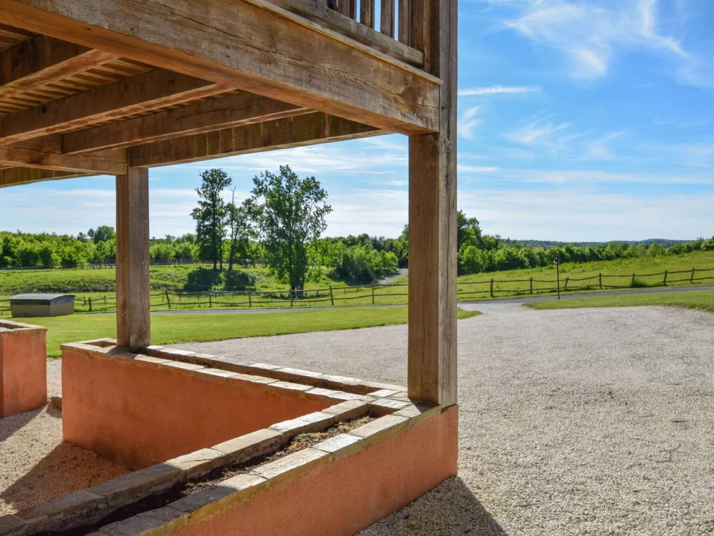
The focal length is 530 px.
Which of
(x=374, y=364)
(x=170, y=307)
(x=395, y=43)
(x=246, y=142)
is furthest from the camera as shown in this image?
(x=170, y=307)

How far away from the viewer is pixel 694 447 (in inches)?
200

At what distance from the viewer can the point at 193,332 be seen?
13.9 metres

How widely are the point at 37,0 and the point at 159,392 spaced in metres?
4.12

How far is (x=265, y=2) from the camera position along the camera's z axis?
2488 millimetres

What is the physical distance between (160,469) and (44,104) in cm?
369

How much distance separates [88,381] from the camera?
606cm

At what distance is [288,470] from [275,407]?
5.44 ft

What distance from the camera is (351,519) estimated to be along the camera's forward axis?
3.17m

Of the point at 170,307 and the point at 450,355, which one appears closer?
the point at 450,355

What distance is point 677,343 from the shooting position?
10439mm

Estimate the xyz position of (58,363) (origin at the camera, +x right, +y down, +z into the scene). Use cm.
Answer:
(-585, 188, 1034)

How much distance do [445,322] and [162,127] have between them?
10.2ft

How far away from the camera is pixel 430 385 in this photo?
3.92 meters

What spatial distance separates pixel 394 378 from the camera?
8.18 meters

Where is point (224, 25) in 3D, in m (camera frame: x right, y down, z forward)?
(-0.60, -1.09, 2.39)

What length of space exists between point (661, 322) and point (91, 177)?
1271 cm

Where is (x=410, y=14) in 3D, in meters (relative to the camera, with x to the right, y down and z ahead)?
(0.38, -1.80, 3.79)

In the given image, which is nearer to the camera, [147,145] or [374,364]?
[147,145]

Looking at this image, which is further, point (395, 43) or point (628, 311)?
point (628, 311)

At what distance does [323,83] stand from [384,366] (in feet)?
22.4

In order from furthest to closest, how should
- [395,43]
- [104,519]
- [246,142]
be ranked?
[246,142] → [395,43] → [104,519]

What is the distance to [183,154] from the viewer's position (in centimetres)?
565
